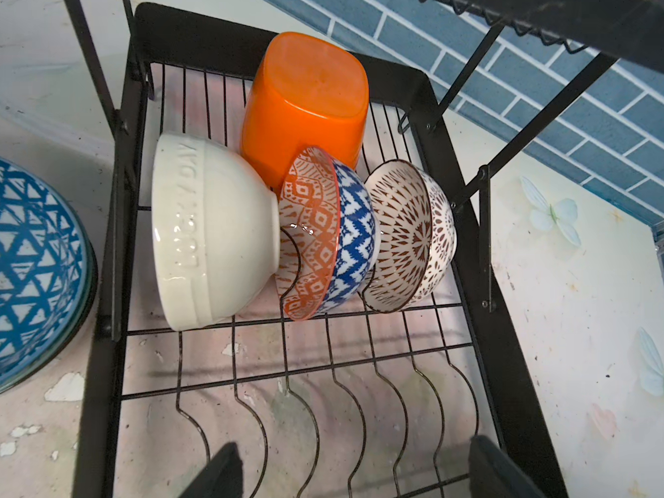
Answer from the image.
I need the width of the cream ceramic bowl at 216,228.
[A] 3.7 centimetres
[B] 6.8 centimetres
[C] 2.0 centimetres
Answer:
B
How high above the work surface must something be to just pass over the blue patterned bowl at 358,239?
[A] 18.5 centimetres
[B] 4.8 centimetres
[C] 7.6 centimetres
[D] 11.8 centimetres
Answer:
D
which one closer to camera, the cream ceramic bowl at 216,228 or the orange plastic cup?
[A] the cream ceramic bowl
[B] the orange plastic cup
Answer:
A
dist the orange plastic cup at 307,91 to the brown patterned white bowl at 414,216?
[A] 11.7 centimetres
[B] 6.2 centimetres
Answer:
A
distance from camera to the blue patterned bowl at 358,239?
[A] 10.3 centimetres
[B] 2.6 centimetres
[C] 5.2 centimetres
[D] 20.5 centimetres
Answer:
D
